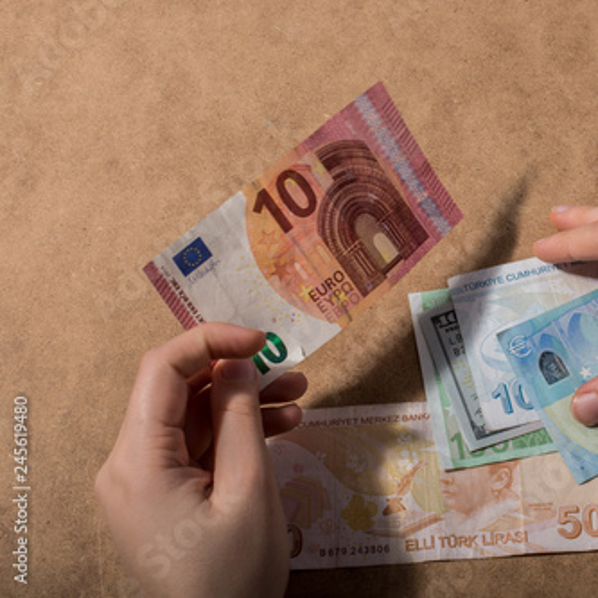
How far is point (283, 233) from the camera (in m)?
0.629
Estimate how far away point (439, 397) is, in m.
0.651
